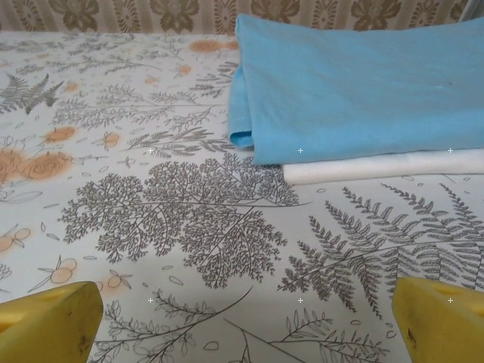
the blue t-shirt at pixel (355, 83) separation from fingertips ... 8 inches
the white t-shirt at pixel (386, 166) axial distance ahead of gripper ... 5 inches
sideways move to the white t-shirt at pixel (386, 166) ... right 4 inches
